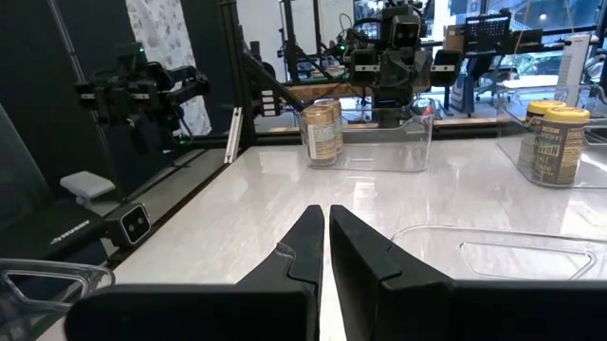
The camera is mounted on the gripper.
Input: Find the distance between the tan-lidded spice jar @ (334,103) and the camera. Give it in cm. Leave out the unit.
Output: 61.7
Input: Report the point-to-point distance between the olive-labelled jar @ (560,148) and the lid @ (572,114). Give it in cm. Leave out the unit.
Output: 4.9
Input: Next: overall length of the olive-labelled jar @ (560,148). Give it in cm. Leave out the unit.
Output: 11.2
